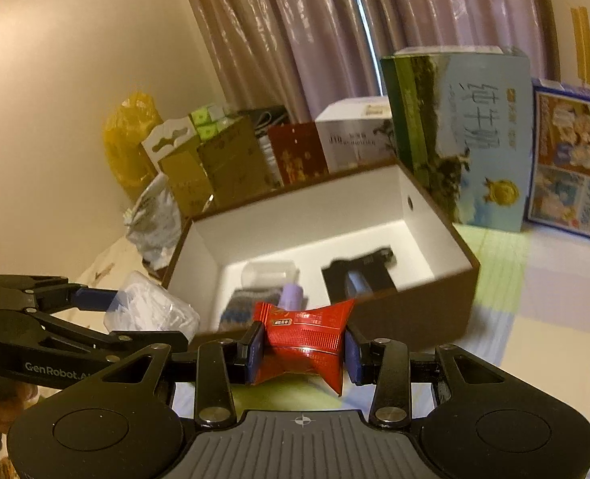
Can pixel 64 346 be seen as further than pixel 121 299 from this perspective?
No

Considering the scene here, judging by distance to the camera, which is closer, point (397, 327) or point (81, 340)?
point (81, 340)

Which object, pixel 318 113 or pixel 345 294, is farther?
pixel 318 113

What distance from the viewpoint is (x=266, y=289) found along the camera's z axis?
0.424 m

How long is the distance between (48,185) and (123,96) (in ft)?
2.069

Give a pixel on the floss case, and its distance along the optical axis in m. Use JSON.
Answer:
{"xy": [150, 307], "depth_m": 0.192}

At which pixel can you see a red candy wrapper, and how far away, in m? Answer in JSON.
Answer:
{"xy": [303, 341], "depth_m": 0.123}

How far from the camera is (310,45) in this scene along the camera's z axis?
1250 millimetres

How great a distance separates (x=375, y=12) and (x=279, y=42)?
0.523 meters

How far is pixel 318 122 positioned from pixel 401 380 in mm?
462

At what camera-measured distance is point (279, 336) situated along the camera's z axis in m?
0.126

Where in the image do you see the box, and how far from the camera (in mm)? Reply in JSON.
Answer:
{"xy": [423, 311], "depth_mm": 255}

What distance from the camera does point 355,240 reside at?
482mm

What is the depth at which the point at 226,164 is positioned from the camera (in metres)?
1.210

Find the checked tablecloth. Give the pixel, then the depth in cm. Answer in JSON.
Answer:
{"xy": [544, 299], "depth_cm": 28.1}

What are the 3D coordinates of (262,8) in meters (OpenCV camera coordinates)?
(-0.171, -1.179, 1.186)

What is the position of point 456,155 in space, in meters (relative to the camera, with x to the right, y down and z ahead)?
(0.226, -0.122, 0.369)

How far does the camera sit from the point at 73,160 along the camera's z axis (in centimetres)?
122.5

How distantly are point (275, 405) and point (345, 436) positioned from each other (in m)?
0.299

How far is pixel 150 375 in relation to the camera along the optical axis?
0.226ft

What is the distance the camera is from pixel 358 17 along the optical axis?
1.020 meters
